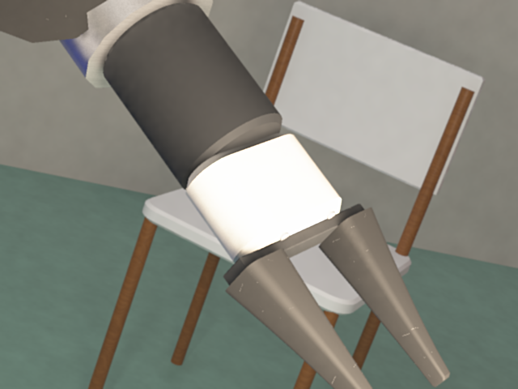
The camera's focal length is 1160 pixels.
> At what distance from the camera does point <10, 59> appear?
Roughly 328.7 centimetres
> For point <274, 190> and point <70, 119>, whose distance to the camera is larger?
Point <70, 119>
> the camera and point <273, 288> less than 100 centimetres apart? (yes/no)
Yes
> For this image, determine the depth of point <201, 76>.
Roughly 53.5 centimetres
